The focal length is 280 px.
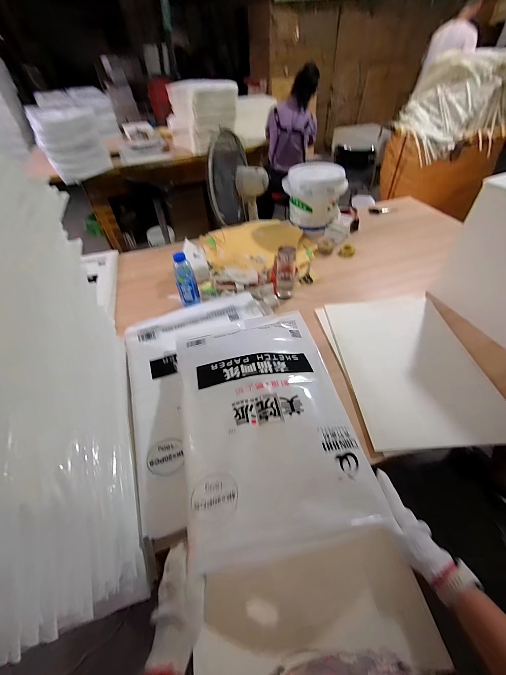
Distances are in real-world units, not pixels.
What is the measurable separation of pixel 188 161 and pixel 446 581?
2662 mm

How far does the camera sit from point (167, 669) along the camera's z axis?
12.91 inches

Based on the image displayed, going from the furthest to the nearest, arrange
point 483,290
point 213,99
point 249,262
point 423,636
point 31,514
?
point 213,99
point 249,262
point 483,290
point 423,636
point 31,514

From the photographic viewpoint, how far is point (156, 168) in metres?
2.132

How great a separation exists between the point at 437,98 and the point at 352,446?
233.1 cm

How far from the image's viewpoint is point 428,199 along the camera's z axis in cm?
185.9

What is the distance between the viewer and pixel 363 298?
1004mm

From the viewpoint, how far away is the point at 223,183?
1.344 metres

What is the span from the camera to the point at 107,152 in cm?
208.6

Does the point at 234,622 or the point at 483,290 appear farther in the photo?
the point at 483,290

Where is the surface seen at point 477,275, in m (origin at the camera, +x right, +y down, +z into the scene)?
(0.700, -0.193, 0.862)

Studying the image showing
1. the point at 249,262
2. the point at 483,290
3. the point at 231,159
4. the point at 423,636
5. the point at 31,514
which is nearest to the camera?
the point at 31,514

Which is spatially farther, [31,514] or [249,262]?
[249,262]

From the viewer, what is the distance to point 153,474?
0.586m

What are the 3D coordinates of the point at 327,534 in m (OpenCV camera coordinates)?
(0.132, 0.350, 0.492)

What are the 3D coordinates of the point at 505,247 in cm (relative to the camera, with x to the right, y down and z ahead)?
(69.7, -24.7, 76.2)

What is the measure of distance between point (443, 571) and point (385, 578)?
0.091 m

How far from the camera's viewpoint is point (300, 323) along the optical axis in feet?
2.679

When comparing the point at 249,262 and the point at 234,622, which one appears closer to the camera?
the point at 234,622

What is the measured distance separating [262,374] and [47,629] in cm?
47.9

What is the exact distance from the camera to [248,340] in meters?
0.731

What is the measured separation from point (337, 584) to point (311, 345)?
1.589 ft

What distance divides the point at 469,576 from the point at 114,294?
1230 mm
